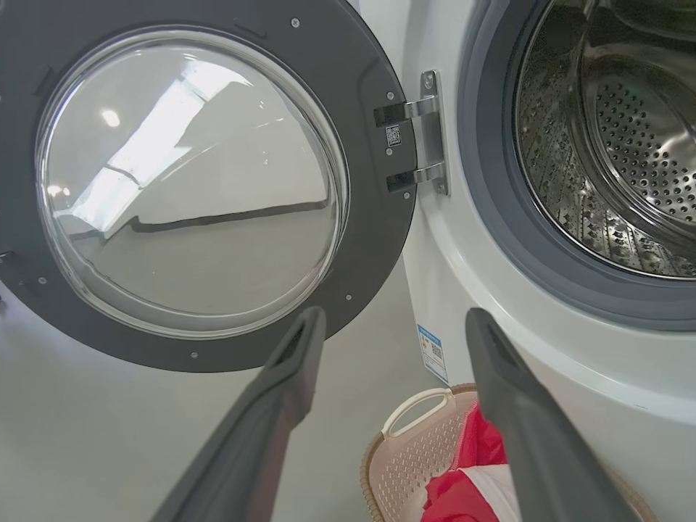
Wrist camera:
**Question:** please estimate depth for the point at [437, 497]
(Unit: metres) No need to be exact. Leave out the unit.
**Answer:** 0.37

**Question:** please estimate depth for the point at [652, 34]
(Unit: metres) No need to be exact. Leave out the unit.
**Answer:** 0.38

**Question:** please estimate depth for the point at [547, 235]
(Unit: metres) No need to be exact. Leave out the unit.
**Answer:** 0.37

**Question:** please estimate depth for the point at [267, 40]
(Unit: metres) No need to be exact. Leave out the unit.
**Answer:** 0.31

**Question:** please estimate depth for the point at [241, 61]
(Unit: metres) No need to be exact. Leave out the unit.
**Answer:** 0.31

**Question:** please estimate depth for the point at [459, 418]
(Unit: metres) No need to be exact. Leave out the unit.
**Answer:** 0.45

